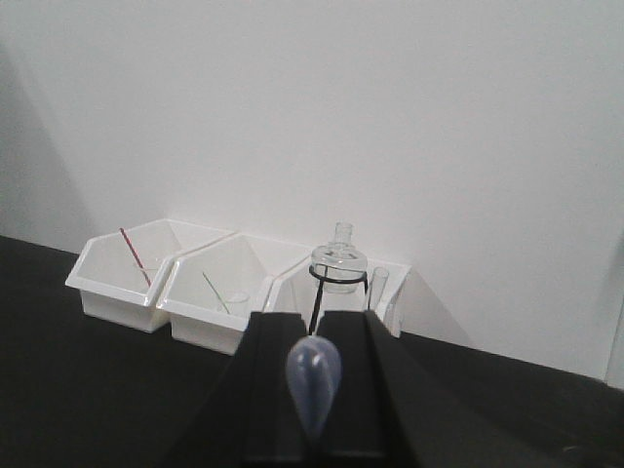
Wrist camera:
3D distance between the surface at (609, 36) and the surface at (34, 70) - 40.1 inches
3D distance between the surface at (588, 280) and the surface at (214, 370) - 21.1 inches
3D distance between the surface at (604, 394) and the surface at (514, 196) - 11.6 inches
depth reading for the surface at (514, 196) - 27.9 inches
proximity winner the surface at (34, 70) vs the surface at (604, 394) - The surface at (604, 394)
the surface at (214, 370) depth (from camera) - 24.9 inches
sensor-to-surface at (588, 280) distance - 27.2 inches
